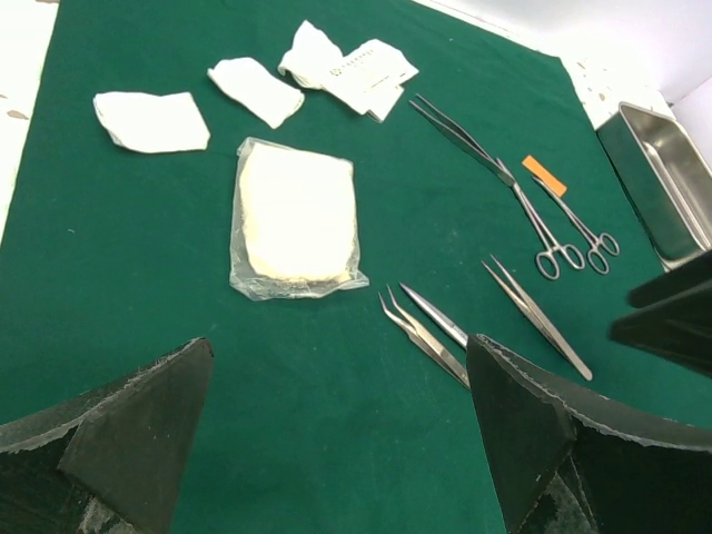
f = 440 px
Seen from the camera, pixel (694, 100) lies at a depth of 0.801 metres.
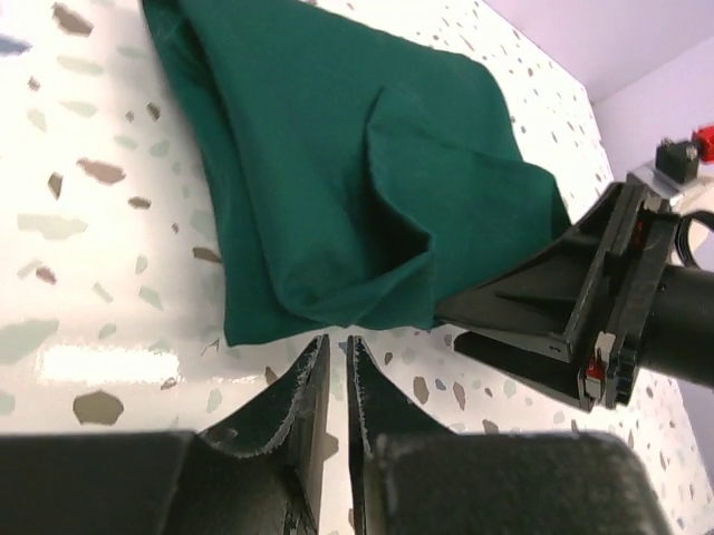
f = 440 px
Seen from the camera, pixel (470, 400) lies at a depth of 0.330 metres.
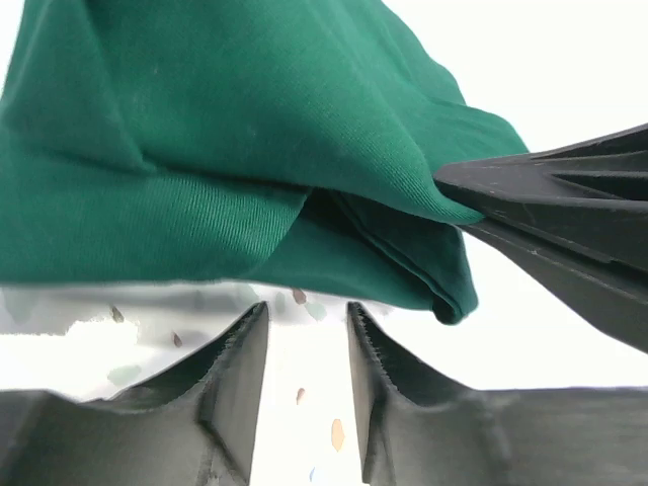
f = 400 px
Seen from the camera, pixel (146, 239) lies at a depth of 0.093 metres.
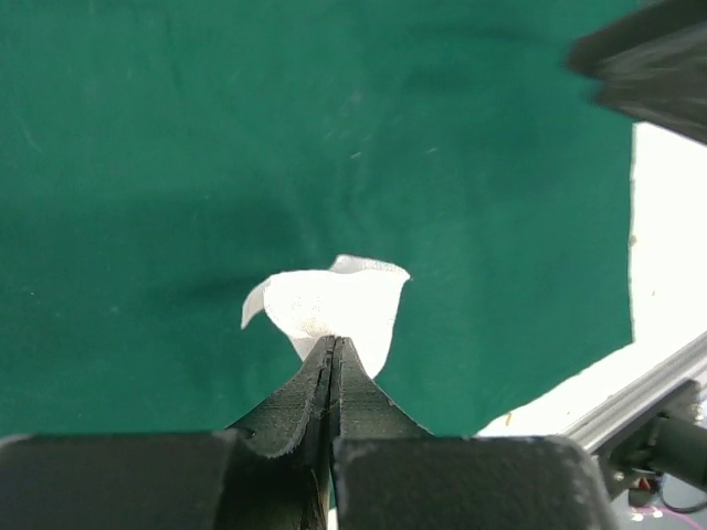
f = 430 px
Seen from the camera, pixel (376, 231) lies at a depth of 0.256 metres.
